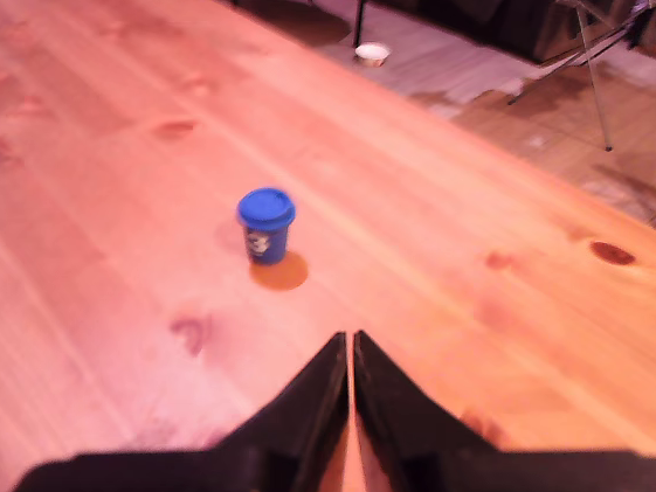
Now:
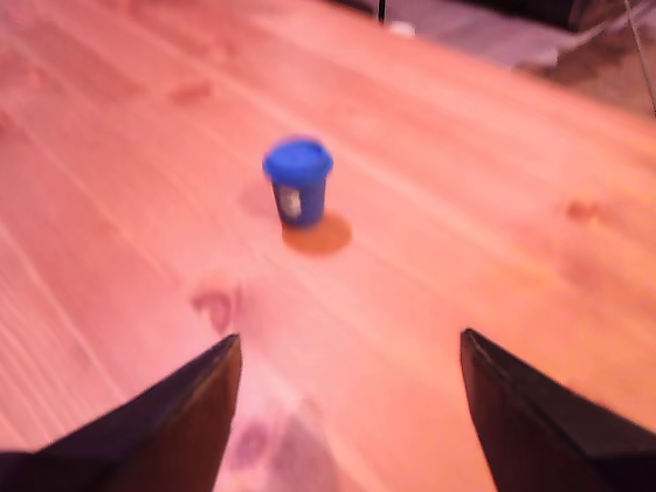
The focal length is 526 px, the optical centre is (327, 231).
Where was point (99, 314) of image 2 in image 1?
[90, 333]
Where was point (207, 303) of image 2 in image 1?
[183, 327]
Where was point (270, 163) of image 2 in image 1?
[243, 210]
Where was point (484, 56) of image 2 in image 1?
[453, 81]
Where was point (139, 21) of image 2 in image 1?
[128, 51]
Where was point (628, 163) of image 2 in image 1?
[543, 220]
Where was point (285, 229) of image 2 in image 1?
[253, 264]
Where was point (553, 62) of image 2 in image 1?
[517, 92]
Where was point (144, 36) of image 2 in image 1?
[132, 68]
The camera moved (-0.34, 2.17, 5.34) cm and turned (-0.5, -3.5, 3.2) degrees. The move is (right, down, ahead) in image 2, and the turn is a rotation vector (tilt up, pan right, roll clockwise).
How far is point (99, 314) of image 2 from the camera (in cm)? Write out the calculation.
Same point in image 1: (90, 333)
Lens distortion: small
Corrected for the turn = (90, 333) rotated by (0.5, 3.5, -3.2) degrees = (134, 338)
Disparity in x = 134 - 99 = 35 px
Pixels from centre = 134 - 327 = -193 px
Depth = (focal length * move right - pixels from centre * move ahead) / disparity = (526 * (-0.34) - (-193) * 5.34) / 35 = (-178.84 - (-1030.62)) / 35 = 851.78 / 35 = 24.3 cm
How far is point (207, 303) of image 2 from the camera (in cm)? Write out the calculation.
Same point in image 1: (183, 327)
Lens distortion: small
Corrected for the turn = (183, 327) rotated by (0.5, 3.5, -3.2) degrees = (223, 328)
Disparity in y = 328 - 303 = 25 px
Pixels from centre = 328 - 231 = 97 px
Depth = (focal length * move down - pixels from centre * move ahead) / disparity = (526 * 2.17 - 97 * 5.34) / 25 = (1141.42 - 517.98) / 25 = 623.44 / 25 = 24.9 cm
